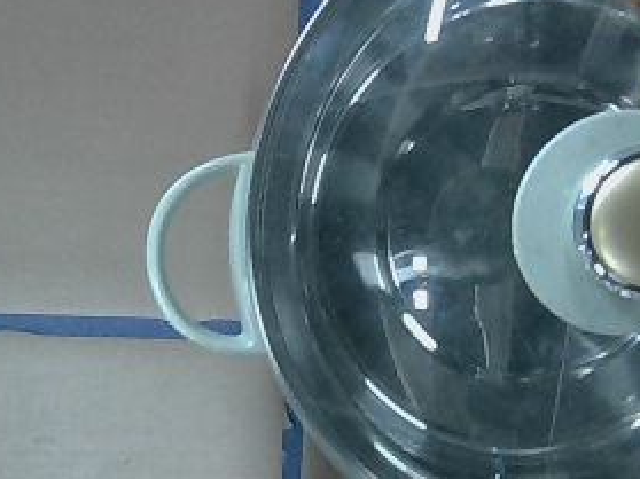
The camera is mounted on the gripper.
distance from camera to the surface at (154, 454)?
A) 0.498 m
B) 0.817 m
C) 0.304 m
A
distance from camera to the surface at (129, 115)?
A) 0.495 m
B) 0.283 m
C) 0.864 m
A
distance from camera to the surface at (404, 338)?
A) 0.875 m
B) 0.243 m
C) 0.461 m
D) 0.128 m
C
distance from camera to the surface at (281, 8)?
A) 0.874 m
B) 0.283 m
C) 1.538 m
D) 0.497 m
D
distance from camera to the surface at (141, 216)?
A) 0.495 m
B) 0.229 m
A
